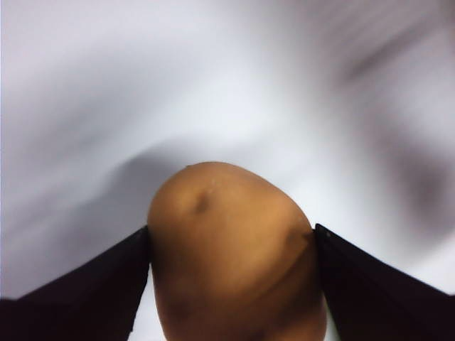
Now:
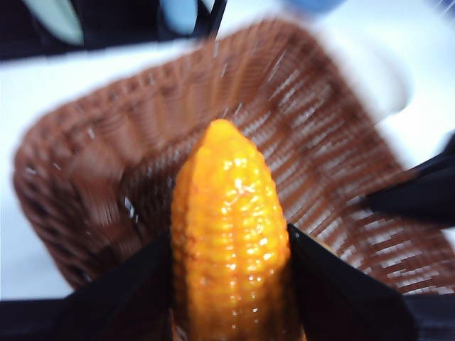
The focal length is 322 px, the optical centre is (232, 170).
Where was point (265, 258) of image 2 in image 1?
moved
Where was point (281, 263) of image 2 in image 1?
moved
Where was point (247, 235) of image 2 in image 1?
moved
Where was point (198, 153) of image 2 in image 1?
moved
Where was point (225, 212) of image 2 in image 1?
moved
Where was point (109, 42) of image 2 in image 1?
out of view
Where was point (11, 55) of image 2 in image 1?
out of view
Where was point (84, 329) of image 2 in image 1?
on the gripper
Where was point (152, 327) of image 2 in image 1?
on the gripper
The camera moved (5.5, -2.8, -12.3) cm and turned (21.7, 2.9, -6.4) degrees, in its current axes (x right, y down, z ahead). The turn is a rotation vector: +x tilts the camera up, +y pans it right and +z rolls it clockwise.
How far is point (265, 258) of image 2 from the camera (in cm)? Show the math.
Match in image 1: it moved, so can't triangulate
Depth ≈ 10.3 cm
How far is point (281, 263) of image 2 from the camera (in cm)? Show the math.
Match in image 1: it moved, so can't triangulate
Depth ≈ 10.7 cm
